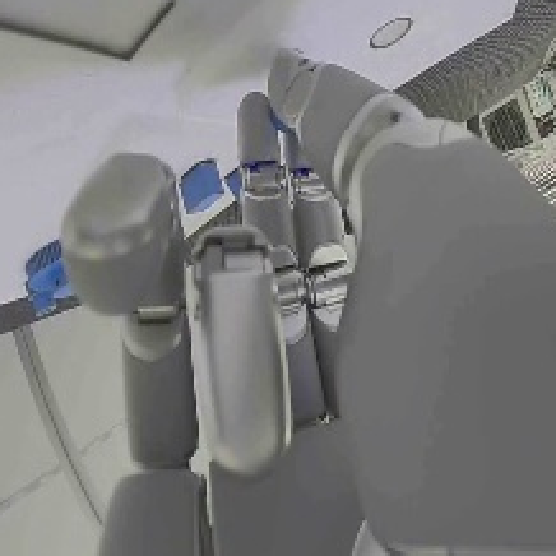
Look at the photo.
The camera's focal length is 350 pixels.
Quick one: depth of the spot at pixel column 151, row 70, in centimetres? 10.4 cm
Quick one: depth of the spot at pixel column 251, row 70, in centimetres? 12.7 cm
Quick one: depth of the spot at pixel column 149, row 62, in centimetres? 10.0 cm
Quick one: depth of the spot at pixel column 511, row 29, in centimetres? 19.1 cm
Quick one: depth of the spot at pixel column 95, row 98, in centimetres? 10.4 cm
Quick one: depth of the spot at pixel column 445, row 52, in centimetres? 17.9 cm
